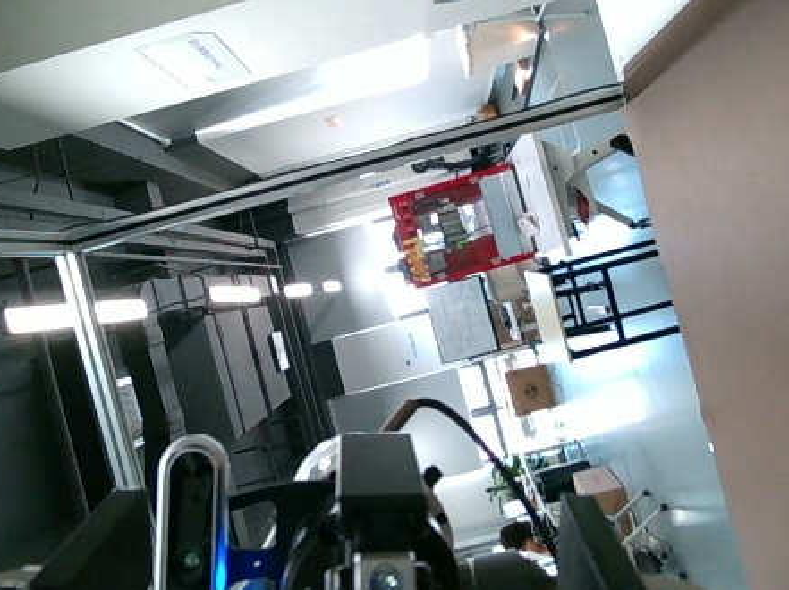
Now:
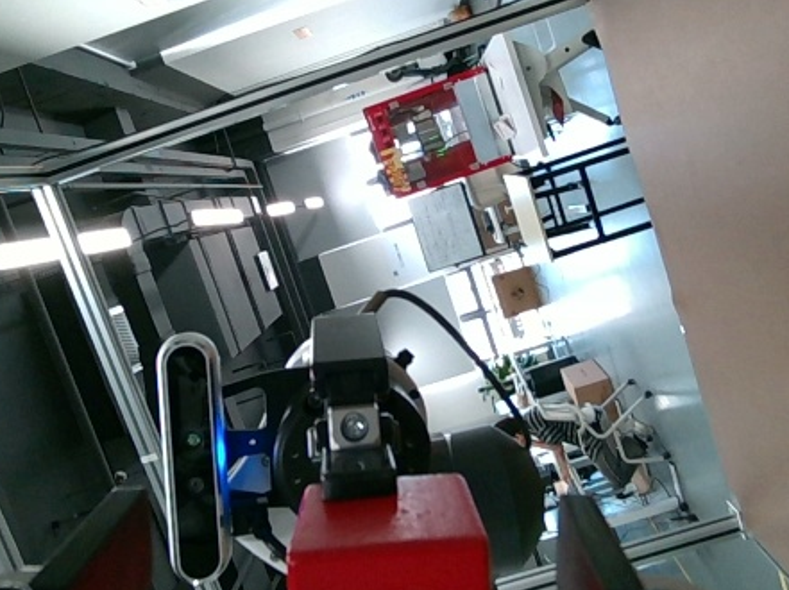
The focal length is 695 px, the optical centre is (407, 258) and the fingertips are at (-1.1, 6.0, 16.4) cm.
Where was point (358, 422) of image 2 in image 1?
[390, 577]
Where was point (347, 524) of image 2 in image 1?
out of view
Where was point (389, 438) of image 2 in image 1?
out of view
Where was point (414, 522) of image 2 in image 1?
out of view
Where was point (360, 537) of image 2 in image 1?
out of view
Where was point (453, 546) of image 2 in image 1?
out of view
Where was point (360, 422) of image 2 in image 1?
[392, 577]
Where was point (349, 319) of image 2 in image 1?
[381, 438]
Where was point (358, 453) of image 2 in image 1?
out of view
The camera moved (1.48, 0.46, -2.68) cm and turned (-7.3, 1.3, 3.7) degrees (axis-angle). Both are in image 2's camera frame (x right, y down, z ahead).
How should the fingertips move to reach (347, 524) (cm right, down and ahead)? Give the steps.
Match in image 1: out of view, so can't triangulate
Depth ~ 16.8 cm
Right of the camera = (x - centre x) * depth / focal length = (347 - 407) * 16.8 / 695 = -1.5 cm
Down from the camera = (y - centre y) * depth / focal length = (524 - 258) * 16.8 / 695 = 6.4 cm
Offset = (right, down, depth) - fingertips = (-1.5, 6.4, 16.8) - (-1.1, 6.0, 16.4) = (-0.4, 0.4, 0.4) cm
Between the fingers? yes
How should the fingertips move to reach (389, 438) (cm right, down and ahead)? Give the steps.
Match in image 1: out of view, so can't triangulate
Depth ~ 21.8 cm
Right of the camera = (x - centre x) * depth / focal length = (389 - 407) * 21.8 / 695 = -0.6 cm
Down from the camera = (y - centre y) * depth / focal length = (438 - 258) * 21.8 / 695 = 5.6 cm
Offset = (right, down, depth) - fingertips = (-0.6, 5.6, 21.8) - (-1.1, 6.0, 16.4) = (0.5, -0.4, 5.4) cm
Between the fingers? no
